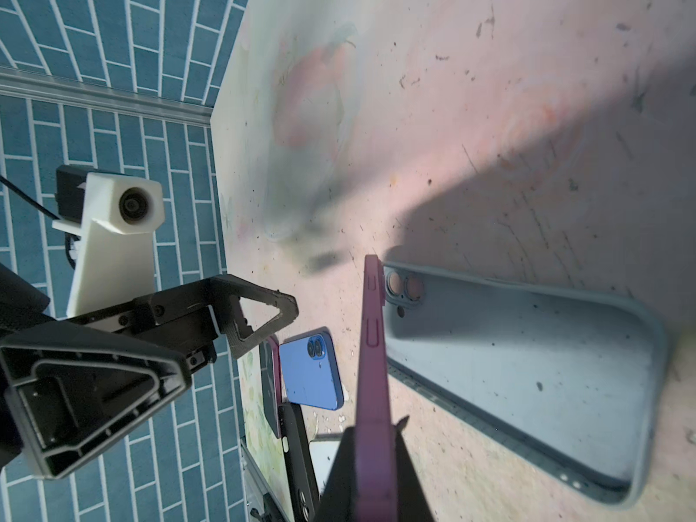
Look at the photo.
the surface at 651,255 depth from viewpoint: 9.2 centimetres
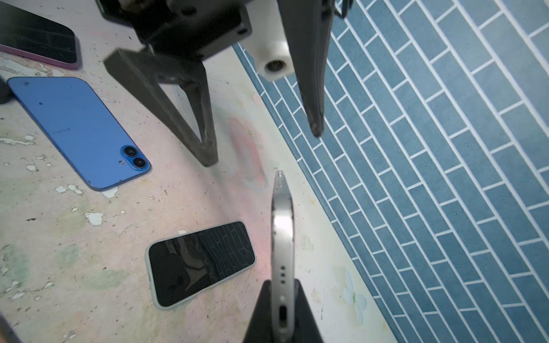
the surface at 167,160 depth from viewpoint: 30.4 centimetres
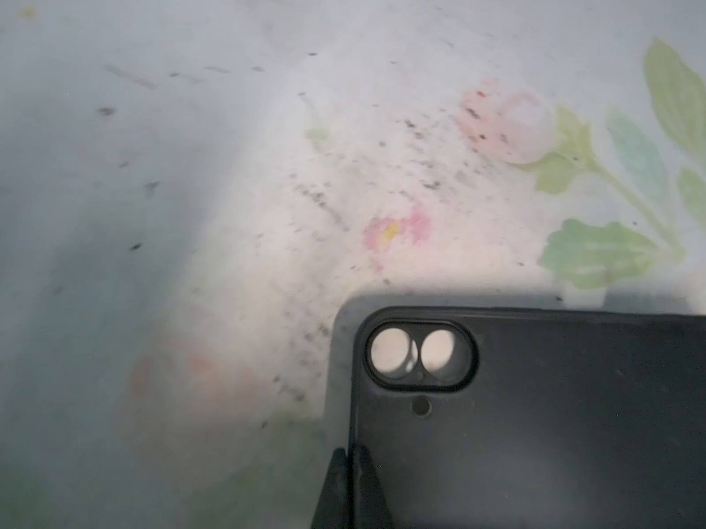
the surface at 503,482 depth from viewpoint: 9.8 centimetres
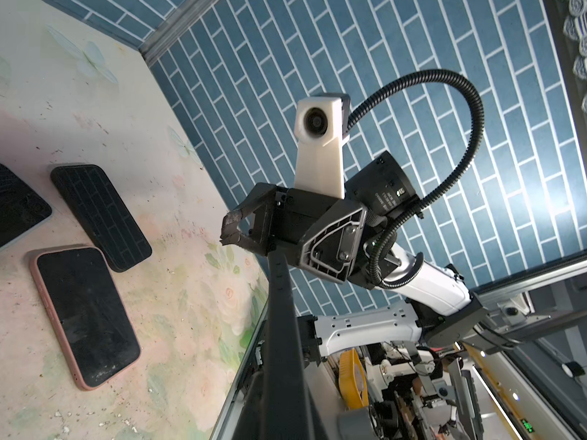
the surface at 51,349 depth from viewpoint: 22.5 centimetres
